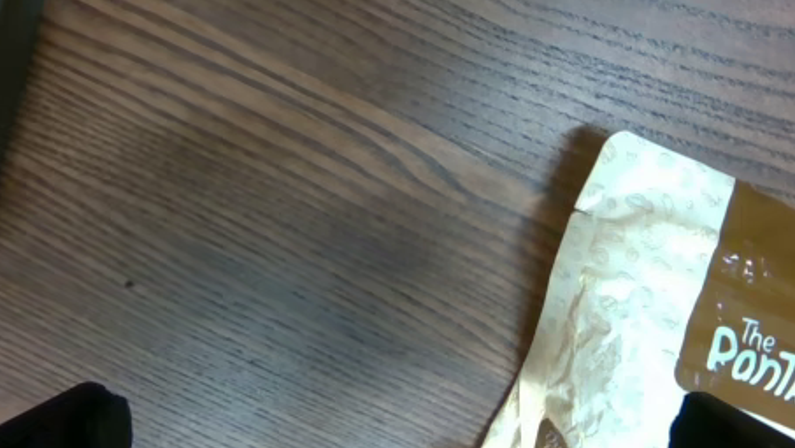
### Determine if the tan Pantree snack bag at pixel 716,296 is positioned left of the end effector. Return a boolean.
false

### How far in front of the end effector tip, along its axis, is the tan Pantree snack bag at pixel 716,296 in millimetres? Just the number.
74

